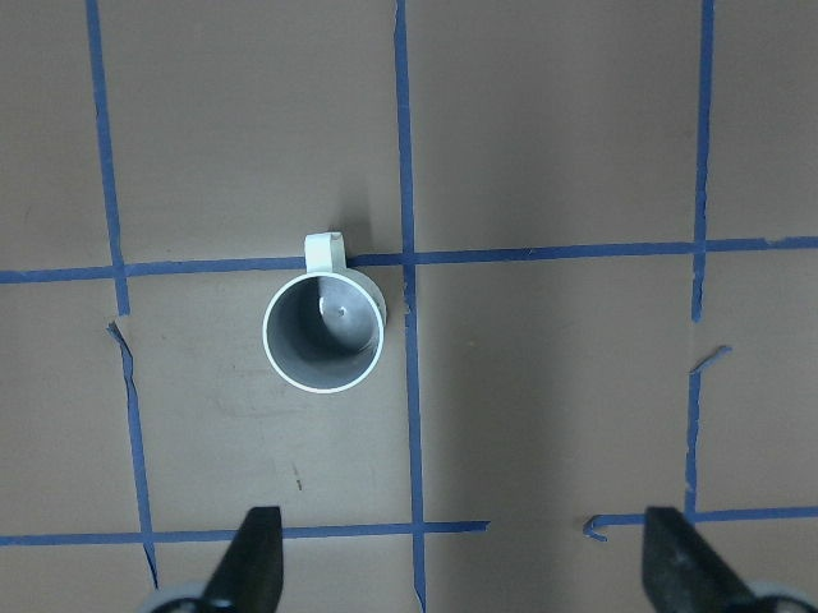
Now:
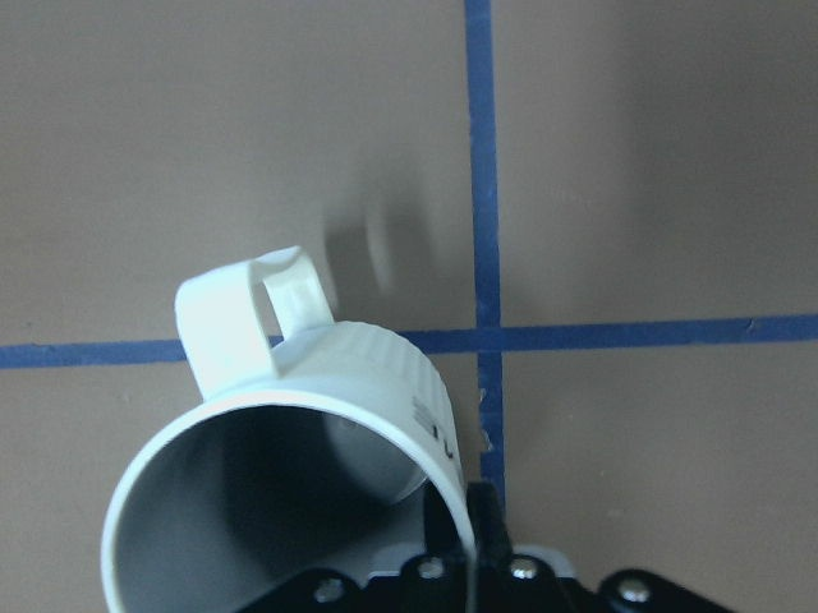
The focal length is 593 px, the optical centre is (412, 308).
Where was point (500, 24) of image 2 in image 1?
[413, 106]
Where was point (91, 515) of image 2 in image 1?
[198, 354]
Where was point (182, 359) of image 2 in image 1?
[253, 268]
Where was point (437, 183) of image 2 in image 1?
[383, 180]
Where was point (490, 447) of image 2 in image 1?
[409, 311]
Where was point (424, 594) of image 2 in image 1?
on the gripper
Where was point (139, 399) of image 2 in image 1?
[228, 290]
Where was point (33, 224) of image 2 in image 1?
[171, 197]
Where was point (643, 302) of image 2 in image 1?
[481, 239]
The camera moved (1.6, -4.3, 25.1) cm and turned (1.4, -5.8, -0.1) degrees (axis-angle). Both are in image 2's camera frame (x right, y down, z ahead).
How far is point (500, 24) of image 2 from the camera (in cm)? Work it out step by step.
Same point in image 1: (413, 106)
Lens distortion: small
With the camera's turn undone = (413, 106) rotated by (-1.4, 5.8, 0.1) degrees = (473, 121)
Shift in y = 121 - 24 = 97 px
Pixels from centre = 121 - 308 = -187 px
Depth = (focal length * move down - pixels from centre * move ahead) / shift = (593 * (-4.3) - (-187) * 25.1) / 97 = (-2549.9 - (-4693.7)) / 97 = 2143.8 / 97 = 22.1 cm
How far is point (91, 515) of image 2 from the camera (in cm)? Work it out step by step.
Same point in image 1: (198, 354)
Lens distortion: small
With the camera's turn undone = (198, 354) rotated by (-1.4, 5.8, 0.1) degrees = (263, 367)
Shift in x = 263 - 91 = 172 px
Pixels from centre = 263 - 412 = -149 px
Depth = (focal length * move right - pixels from centre * move ahead) / shift = (593 * 1.6 - (-149) * 25.1) / 172 = (948.8 - (-3739.9)) / 172 = 4688.7 / 172 = 27.3 cm
